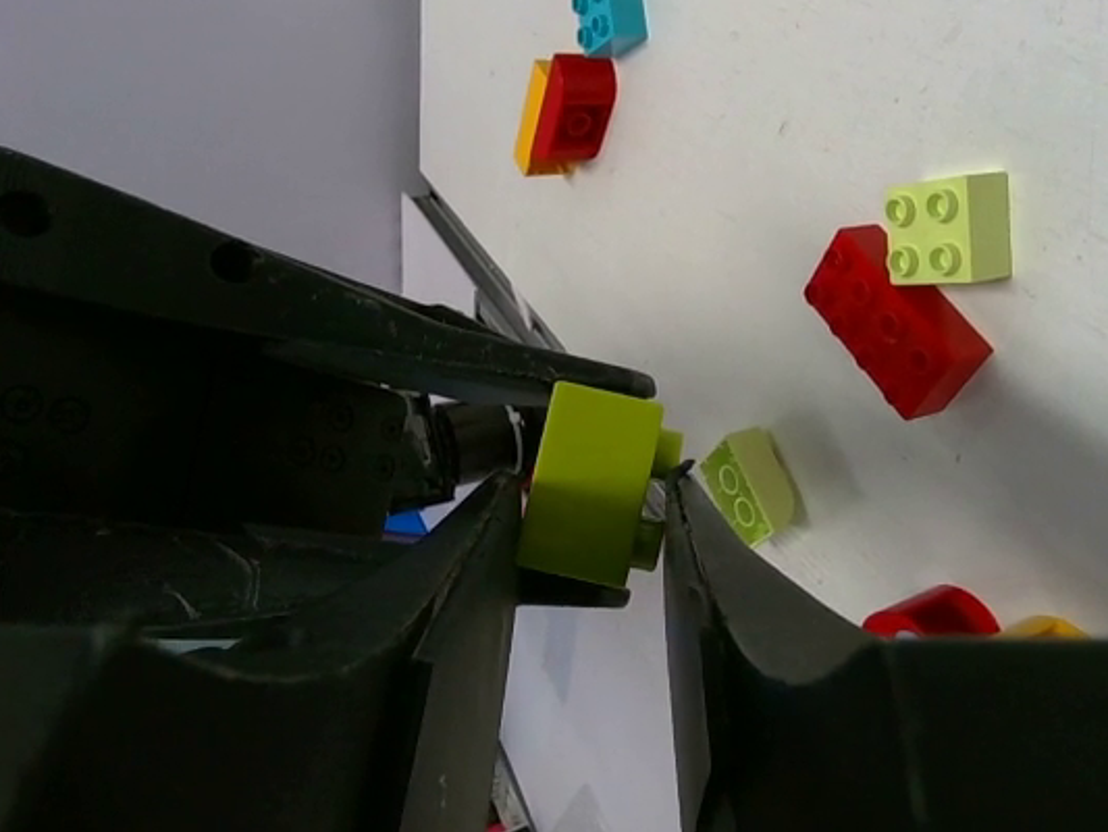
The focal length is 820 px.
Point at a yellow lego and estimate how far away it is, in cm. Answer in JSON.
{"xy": [951, 221], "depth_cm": 24.2}
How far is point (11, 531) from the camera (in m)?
0.131
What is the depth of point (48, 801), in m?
0.030
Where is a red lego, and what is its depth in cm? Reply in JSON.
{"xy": [917, 350], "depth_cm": 26.0}
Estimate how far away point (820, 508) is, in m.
0.348
